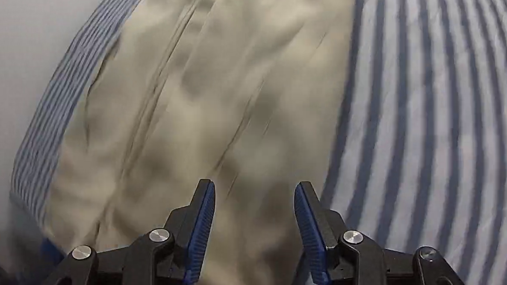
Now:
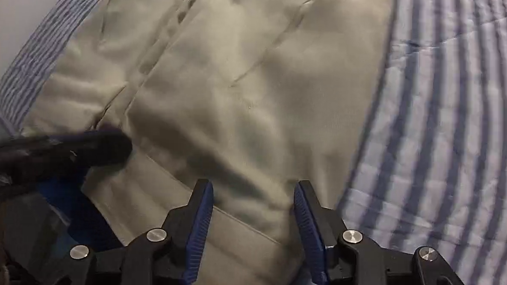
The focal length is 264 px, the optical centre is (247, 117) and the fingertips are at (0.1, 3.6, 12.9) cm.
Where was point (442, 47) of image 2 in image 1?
[407, 110]
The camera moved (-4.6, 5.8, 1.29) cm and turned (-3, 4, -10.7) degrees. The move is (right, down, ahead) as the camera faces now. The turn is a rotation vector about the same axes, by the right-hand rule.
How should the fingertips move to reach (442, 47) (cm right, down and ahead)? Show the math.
In image 1: (407, 110)
Lens distortion: too large to triangulate
Estimated depth ≈ 14.9 cm
Right of the camera ≈ 14.2 cm
Down from the camera ≈ -5.1 cm
From the fingertips = (right, down, depth) − fingertips = (14.2, -5.1, 14.9) − (0.1, 3.6, 12.9) = (14.1, -8.7, 2.0) cm
Would closing now pinch that exact spot? no
